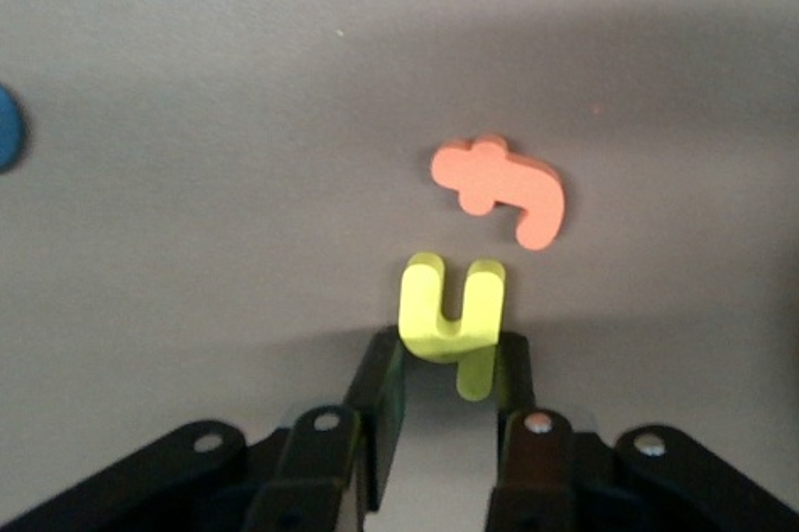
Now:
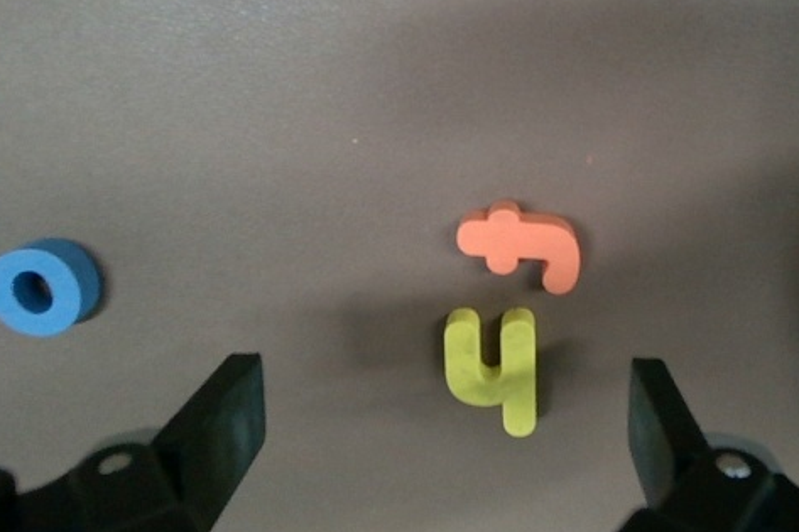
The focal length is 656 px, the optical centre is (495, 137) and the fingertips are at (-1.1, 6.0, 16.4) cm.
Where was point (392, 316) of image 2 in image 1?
[347, 241]
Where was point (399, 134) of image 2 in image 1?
[390, 35]
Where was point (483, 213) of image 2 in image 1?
[467, 143]
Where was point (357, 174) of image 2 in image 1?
[334, 71]
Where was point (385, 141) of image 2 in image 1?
[374, 40]
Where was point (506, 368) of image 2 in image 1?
[467, 324]
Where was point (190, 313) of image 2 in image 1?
[117, 189]
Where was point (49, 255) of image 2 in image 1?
out of view
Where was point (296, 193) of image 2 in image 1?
[262, 79]
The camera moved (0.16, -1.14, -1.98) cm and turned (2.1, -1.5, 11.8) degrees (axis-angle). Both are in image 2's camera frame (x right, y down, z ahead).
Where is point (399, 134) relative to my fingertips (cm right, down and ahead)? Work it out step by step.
In image 1: (390, 35)
Lens distortion: small
Corrected for the turn = (390, 35) rotated by (-2.1, 1.5, -11.8) degrees = (392, 81)
Parallax in y = 81 − 134 = -53 px
Pixels from centre = 81 − 137 = -56 px
Depth = (focal length × move down − pixels from centre × move ahead) / parallax = (656 × (-1.14) − (-56) × (-1.98)) / (-53) = (-747.84 − 110.88) / (-53) = -858.72 / (-53) = 16.2 cm
Right of the camera = (x − centre x) × depth / focal length = (399 − 495) × 16.2 / 656 = -2.4 cm
Down from the camera = (y − centre y) × depth / focal length = (134 − 137) × 16.2 / 656 = -0.1 cm
From the fingertips = (right, down, depth) − fingertips = (-2.4, -0.1, 16.2) − (-1.1, 6.0, 16.4) = (-1.3, -6.1, -0.2) cm
Between the fingers? no
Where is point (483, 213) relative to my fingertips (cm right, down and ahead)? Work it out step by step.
In image 1: (467, 143)
Lens distortion: small
Corrected for the turn = (467, 143) rotated by (-2.1, 1.5, -11.8) degrees = (488, 171)
Parallax in y = 171 − 213 = -42 px
Pixels from centre = 171 − 137 = 34 px
Depth = (focal length × move down − pixels from centre × move ahead) / parallax = (656 × (-1.14) − 34 × (-1.98)) / (-42) = (-747.84 − (-67.32)) / (-42) = -680.52 / (-42) = 16.2 cm
Right of the camera = (x − centre x) × depth / focal length = (483 − 495) × 16.2 / 656 = -0.3 cm
Down from the camera = (y − centre y) × depth / focal length = (213 − 137) × 16.2 / 656 = 1.9 cm
From the fingertips = (right, down, depth) − fingertips = (-0.3, 1.9, 16.2) − (-1.1, 6.0, 16.4) = (0.8, -4.1, -0.2) cm
Between the fingers? no
